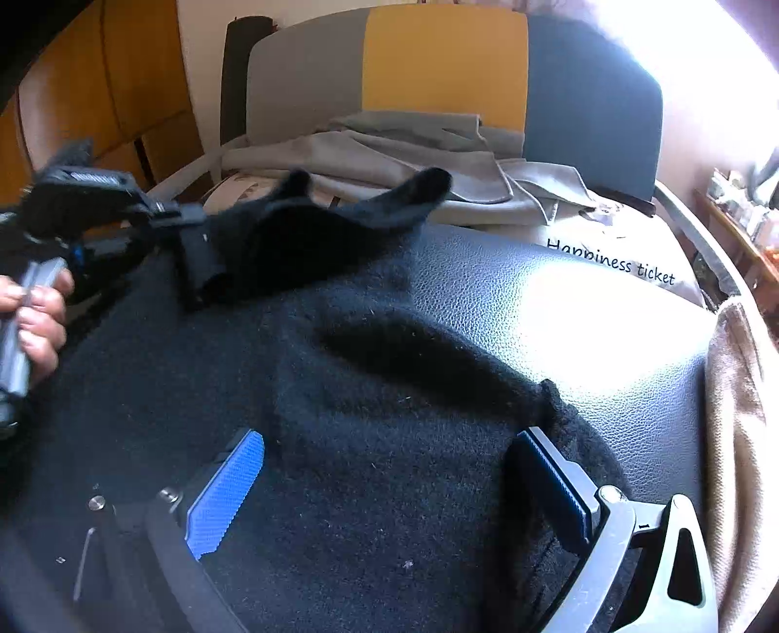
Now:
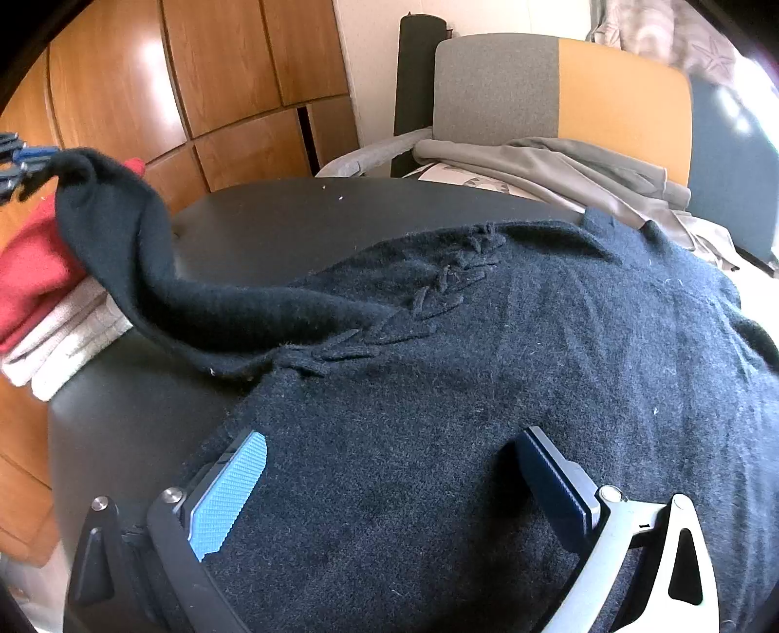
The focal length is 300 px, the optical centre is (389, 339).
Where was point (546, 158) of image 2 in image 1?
[333, 141]
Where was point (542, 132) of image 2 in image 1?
[349, 109]
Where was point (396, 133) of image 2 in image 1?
[221, 143]
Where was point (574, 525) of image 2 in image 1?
on the gripper
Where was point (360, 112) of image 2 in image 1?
[201, 125]
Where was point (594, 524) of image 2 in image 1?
on the gripper
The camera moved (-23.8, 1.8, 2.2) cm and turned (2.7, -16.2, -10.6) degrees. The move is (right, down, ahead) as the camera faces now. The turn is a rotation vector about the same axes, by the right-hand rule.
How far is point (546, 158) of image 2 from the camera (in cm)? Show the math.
Match in image 1: (333, 141)
Lens distortion: too large to triangulate
Depth ~ 49.6 cm
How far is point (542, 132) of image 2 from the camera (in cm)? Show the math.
Match in image 1: (349, 109)
Lens distortion: too large to triangulate
Depth ~ 56.9 cm
